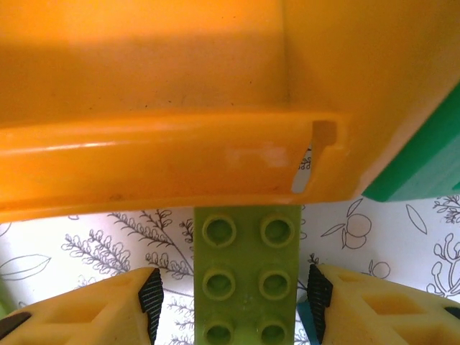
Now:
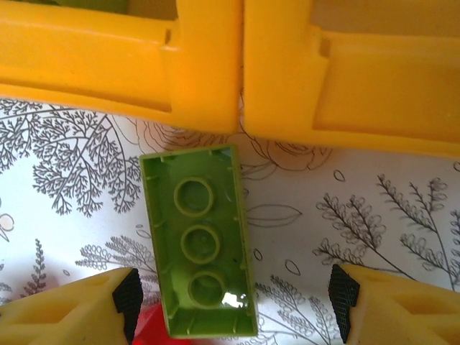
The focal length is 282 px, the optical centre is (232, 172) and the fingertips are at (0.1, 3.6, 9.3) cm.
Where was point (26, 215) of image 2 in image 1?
out of view
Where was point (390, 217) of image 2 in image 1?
[130, 241]
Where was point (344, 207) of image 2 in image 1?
[87, 242]
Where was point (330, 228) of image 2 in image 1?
[82, 264]
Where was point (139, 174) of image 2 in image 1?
out of view
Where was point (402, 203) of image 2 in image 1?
[136, 227]
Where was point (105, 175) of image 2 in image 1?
out of view
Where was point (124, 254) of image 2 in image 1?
out of view
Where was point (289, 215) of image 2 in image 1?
[40, 263]
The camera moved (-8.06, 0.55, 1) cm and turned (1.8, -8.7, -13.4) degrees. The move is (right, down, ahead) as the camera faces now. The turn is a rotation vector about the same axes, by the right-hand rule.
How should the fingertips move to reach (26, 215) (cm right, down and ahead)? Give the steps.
Same point in image 1: out of view, so can't triangulate
Estimated depth ≈ 11.6 cm
Right of the camera = (x - centre x) × depth / focal length = (26 - 232) × 11.6 / 282 = -8.5 cm
Down from the camera = (y - centre y) × depth / focal length = (215 - 172) × 11.6 / 282 = 1.8 cm
Offset = (right, down, depth) - fingertips = (-8.5, 1.8, 11.6) - (0.1, 3.6, 9.3) = (-8.6, -1.8, 2.3) cm
Between the fingers? no
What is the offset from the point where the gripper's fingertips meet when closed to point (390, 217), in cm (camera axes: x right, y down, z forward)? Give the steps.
Same point in image 1: (130, 241)
Lens distortion: small
With the camera's turn undone = (130, 241) rotated by (-1.8, 8.7, 13.4) degrees = (162, 227)
Shift in x = 162 - 390 = -228 px
Pixels from centre = 162 - 232 = -70 px
Depth = (focal length × move right - pixels from centre × move ahead) / shift = (282 × (-8.06) - (-70) × 1) / (-228) = (-2272.92 - (-70)) / (-228) = -2202.92 / (-228) = 9.7 cm
Right of the camera = (x - centre x) × depth / focal length = (390 - 232) × 9.7 / 282 = 5.4 cm
Down from the camera = (y - centre y) × depth / focal length = (217 - 172) × 9.7 / 282 = 1.5 cm
Offset = (right, down, depth) - fingertips = (5.4, 1.5, 9.7) - (0.1, 3.6, 9.3) = (5.3, -2.1, 0.4) cm
Between the fingers? no
